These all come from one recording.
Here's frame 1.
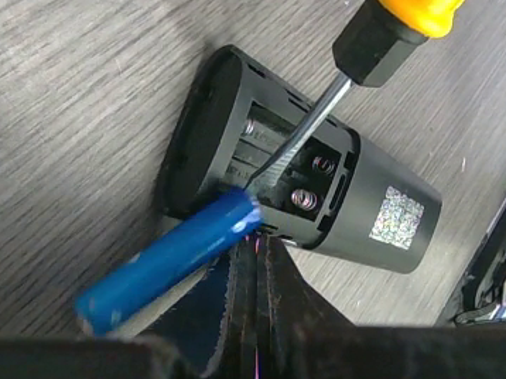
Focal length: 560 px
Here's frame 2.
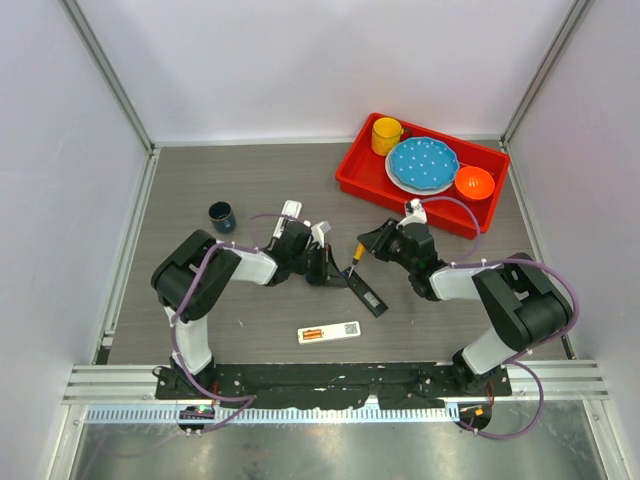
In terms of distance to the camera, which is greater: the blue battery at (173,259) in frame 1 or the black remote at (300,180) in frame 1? the black remote
